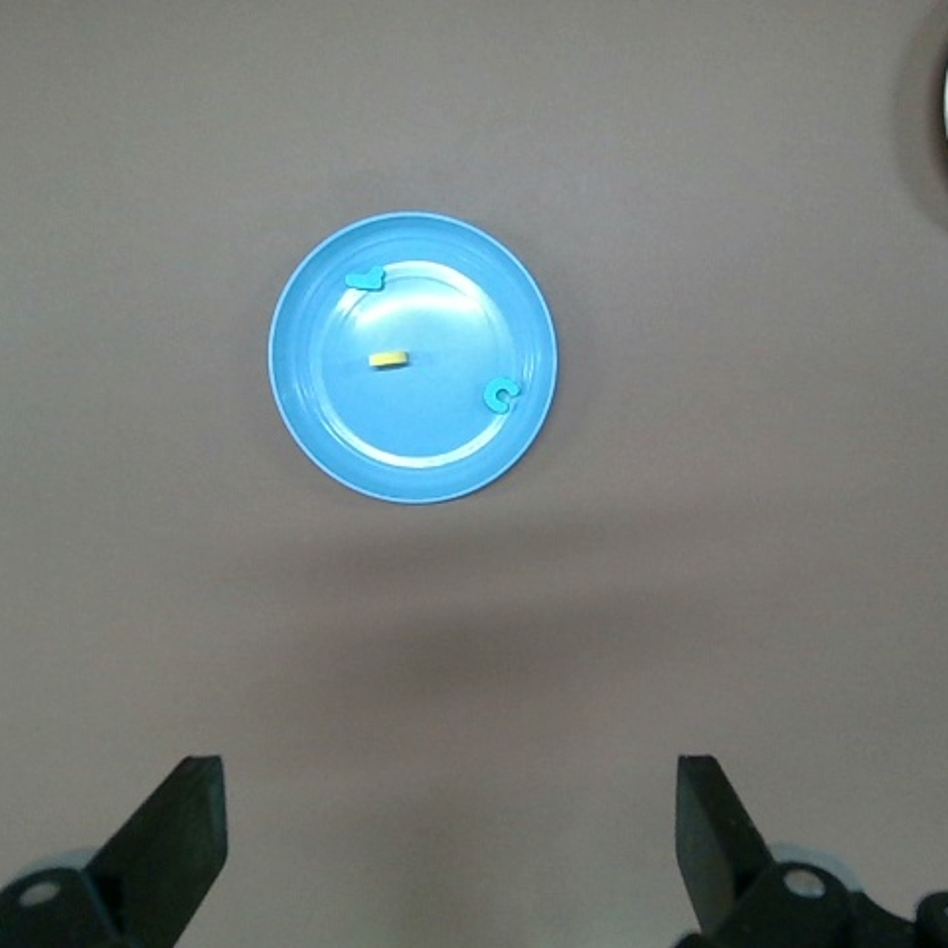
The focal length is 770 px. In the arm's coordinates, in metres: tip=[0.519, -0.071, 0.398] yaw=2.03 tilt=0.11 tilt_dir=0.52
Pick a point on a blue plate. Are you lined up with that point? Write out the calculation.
Blue plate: at (409, 344)
Where the gripper would land: (483, 464)
Error right in the picture: about -0.051 m
Error up in the picture: about 0.084 m
Picture right, in the arm's axes = (cos(yaw), sin(yaw)) = (cos(2.03), sin(2.03)) = (-0.443, 0.896)
Picture up, in the arm's axes = (-sin(yaw), cos(yaw)) = (-0.896, -0.443)
Move = error right * picture right + error up * picture up = -0.051 * (-0.443, 0.896) + 0.084 * (-0.896, -0.443) = (-0.053, -0.083) m
New position = tip + move = (0.519, -0.071) + (-0.053, -0.083) = (0.466, -0.154) m
Distance to move = sqrt((-0.053)^2 + (-0.083)^2) = 0.098 m
Lined up (within 0.02 m)? 0.098 >= 0.02, so no
